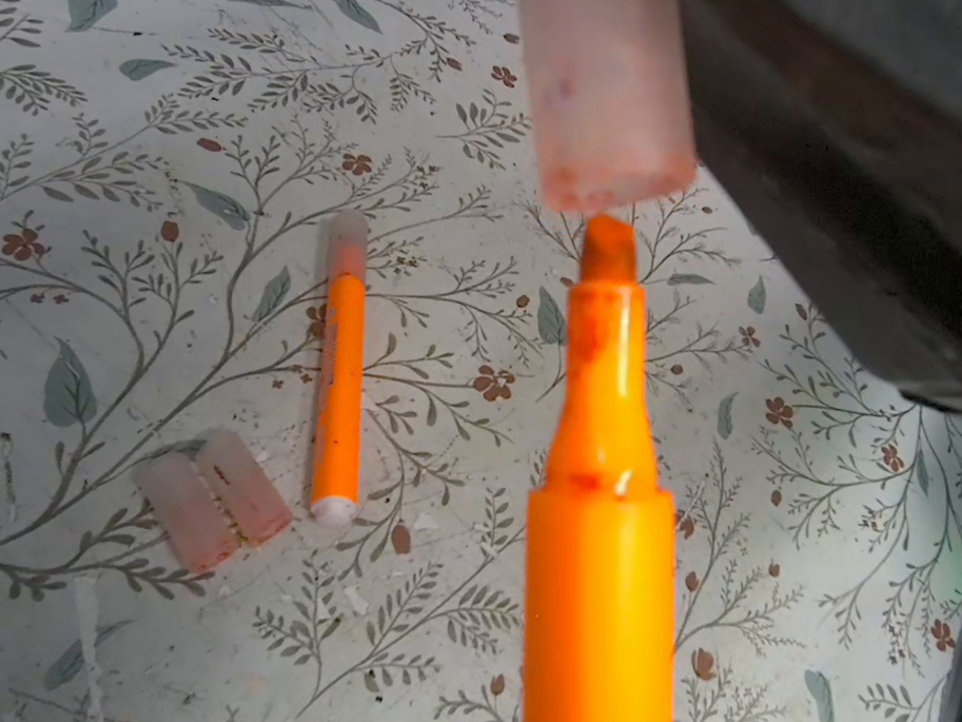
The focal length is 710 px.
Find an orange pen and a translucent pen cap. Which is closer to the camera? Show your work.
Orange pen: pixel (597, 578), depth ≈ 6.6 cm
Translucent pen cap: pixel (351, 226), depth ≈ 31.4 cm
Compare the depths: 6.6 < 31.4
Answer: orange pen
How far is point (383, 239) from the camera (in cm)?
33.4
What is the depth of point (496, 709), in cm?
25.1
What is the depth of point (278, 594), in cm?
23.9
